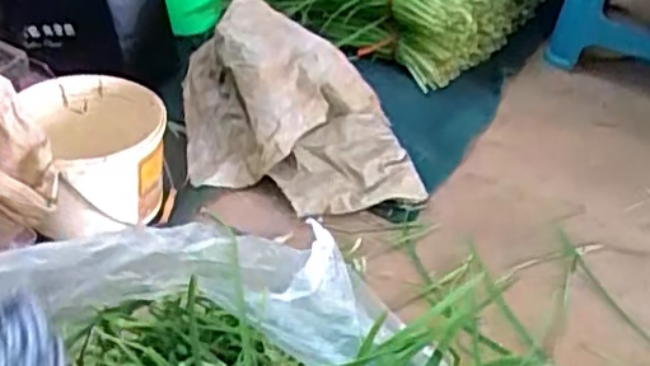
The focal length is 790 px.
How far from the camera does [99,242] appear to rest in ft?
1.837

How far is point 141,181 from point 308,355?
48.4 cm

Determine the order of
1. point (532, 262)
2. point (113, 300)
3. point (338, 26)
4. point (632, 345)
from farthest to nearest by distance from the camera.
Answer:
point (338, 26), point (532, 262), point (632, 345), point (113, 300)

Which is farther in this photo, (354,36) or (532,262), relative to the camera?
(354,36)

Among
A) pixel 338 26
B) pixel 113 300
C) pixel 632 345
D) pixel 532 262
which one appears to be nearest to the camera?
pixel 113 300

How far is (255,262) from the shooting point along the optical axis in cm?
61.2

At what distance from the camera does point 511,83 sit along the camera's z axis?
4.364 ft

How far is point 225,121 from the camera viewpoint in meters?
1.141

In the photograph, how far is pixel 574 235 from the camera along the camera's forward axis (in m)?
1.118

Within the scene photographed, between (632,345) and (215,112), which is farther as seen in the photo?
(215,112)

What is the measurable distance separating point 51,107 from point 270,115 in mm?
318

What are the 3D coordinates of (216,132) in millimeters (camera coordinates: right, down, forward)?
(-159, -74, 1160)

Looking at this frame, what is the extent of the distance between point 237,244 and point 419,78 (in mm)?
778

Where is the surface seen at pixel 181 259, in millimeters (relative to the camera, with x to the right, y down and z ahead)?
(-109, 58, 589)

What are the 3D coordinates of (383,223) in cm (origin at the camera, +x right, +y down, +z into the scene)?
(8.0, 5.6, 110.0)

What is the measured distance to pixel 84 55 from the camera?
1.250 meters

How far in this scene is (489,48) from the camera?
1312mm

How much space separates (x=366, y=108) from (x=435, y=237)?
7.89 inches

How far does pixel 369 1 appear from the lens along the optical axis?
118.2cm

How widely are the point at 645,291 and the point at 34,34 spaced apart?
98.2cm

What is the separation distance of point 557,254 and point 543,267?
0.033 metres

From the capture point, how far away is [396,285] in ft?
3.422
